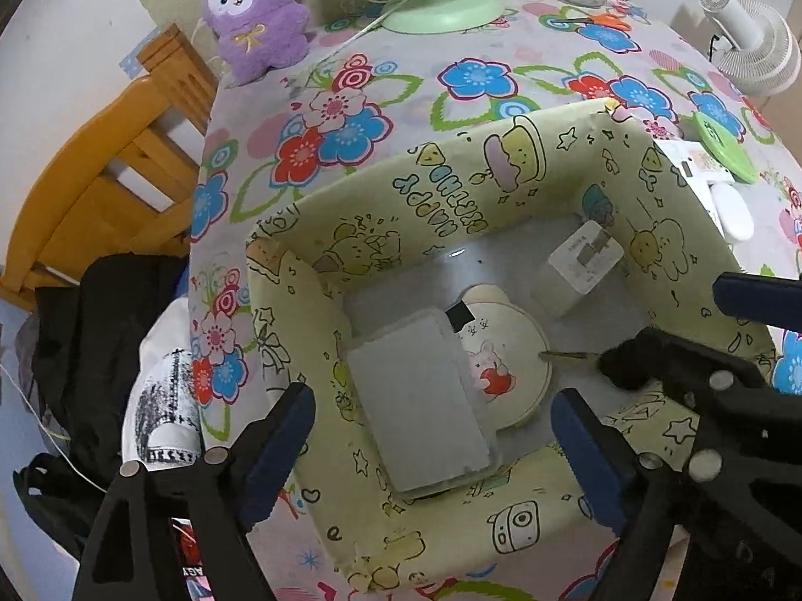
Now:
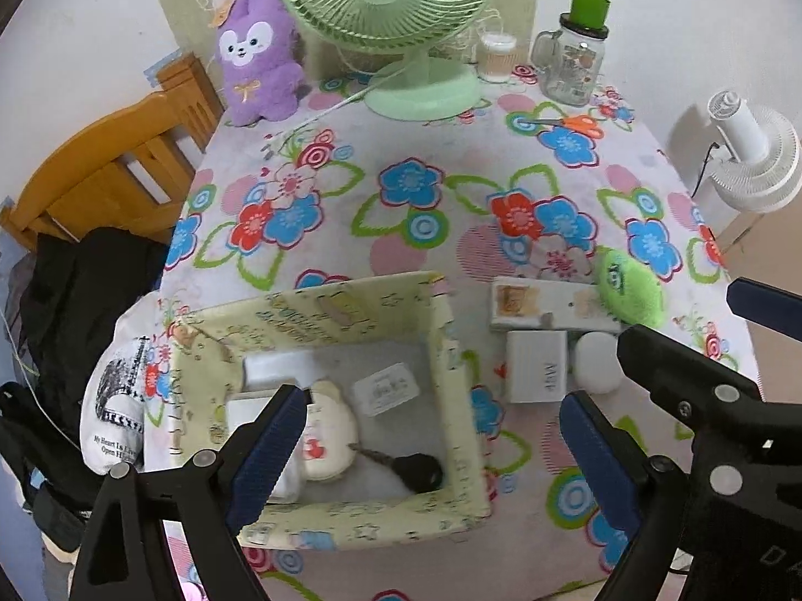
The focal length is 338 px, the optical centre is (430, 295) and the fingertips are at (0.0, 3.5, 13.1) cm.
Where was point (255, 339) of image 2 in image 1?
[373, 245]
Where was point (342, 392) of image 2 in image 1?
[507, 294]
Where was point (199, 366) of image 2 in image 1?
[295, 303]
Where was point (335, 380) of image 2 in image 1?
[490, 282]
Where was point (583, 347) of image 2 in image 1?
[716, 197]
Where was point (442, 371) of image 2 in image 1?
[669, 198]
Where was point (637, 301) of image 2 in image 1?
[735, 154]
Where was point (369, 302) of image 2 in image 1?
[542, 145]
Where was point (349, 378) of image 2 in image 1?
[504, 277]
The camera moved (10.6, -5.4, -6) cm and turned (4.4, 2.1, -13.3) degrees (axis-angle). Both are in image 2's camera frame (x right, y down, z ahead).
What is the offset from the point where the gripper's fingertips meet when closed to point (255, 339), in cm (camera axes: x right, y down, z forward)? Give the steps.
Same point in image 1: (373, 245)
Lens distortion: too large to triangulate
Estimated depth ≈ 23.6 cm
Right of the camera ≈ -13.6 cm
Down from the camera ≈ 3.4 cm
From the fingertips = (right, down, depth) - fingertips = (-13.6, 3.4, 23.6) - (0.0, 3.5, 13.1) = (-13.6, -0.1, 10.5) cm
Between the fingers? no
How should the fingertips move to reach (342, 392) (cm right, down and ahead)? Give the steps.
Same point in image 1: (507, 294)
Lens distortion: small
Without the rotation = (507, 294) rotated by (-4.4, -2.1, 13.3) degrees = (490, 336)
Parallax in x = 490 - 342 = 148 px
Pixels from centre = 490 - 430 = 60 px
Depth = (focal length × move right - pixels from centre × move ahead) / parallax = (338 × 10.6 - 60 × (-6)) / 148 = (3582.8 - (-360)) / 148 = 3942.8 / 148 = 26.6 cm
Right of the camera ≈ -7.3 cm
Down from the camera ≈ 8.0 cm
From the fingertips = (right, down, depth) - fingertips = (-7.3, 8.0, 26.6) - (0.0, 3.5, 13.1) = (-7.3, 4.5, 13.5) cm
Between the fingers? no
